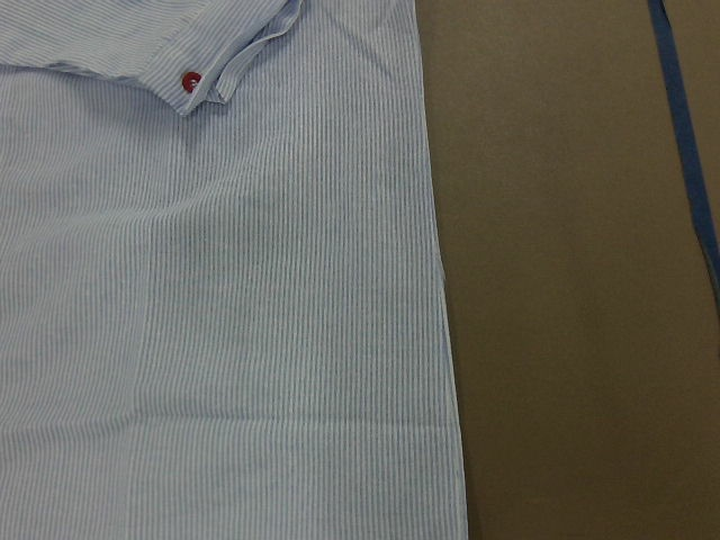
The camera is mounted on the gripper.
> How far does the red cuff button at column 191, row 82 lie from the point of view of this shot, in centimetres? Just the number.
29.3
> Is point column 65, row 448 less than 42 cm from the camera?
yes
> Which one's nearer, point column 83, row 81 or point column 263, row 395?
point column 263, row 395
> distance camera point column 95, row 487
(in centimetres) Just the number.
25.4
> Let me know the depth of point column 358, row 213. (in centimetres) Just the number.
27.6
